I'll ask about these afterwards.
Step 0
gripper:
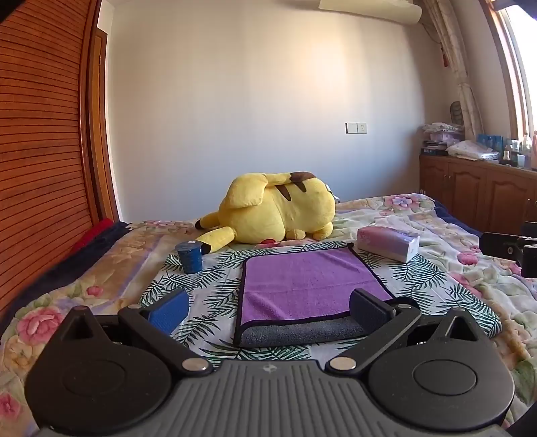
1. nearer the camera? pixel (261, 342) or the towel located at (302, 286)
pixel (261, 342)
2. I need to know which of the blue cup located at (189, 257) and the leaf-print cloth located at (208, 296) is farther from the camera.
the blue cup
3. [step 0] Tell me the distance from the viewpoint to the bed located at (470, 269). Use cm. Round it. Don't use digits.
forty-nine centimetres
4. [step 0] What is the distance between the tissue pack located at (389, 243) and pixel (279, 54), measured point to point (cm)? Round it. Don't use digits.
one hundred sixty centimetres
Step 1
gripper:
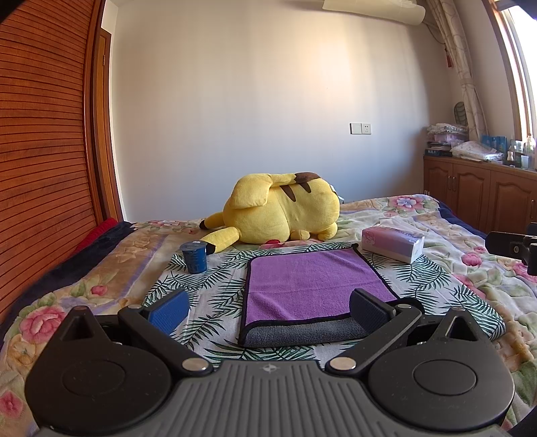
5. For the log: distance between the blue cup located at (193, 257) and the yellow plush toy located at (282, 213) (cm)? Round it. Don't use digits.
thirty-two centimetres
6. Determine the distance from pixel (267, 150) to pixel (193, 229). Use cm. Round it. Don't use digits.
ninety-six centimetres
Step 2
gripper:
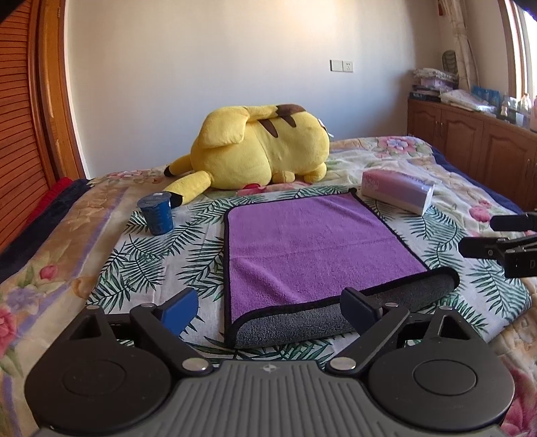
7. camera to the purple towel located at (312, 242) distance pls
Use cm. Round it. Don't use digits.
thirty-eight centimetres
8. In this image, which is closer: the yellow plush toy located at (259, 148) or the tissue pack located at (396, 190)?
the tissue pack
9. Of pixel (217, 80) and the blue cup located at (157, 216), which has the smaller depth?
the blue cup located at (157, 216)
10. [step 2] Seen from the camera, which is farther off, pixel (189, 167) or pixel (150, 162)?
pixel (150, 162)
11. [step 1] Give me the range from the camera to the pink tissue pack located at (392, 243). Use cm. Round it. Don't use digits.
fifty-six centimetres
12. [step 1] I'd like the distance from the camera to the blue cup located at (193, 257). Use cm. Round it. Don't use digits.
fifty-six centimetres
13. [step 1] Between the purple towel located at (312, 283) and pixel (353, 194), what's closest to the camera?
the purple towel located at (312, 283)
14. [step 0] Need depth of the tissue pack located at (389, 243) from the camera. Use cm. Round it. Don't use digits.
fifty-six centimetres
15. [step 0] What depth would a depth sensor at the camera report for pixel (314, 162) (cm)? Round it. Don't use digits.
one hundred seventy-three centimetres
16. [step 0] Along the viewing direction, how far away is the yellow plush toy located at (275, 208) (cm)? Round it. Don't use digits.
seventy-seven centimetres
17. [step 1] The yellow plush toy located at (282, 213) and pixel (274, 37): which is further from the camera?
pixel (274, 37)
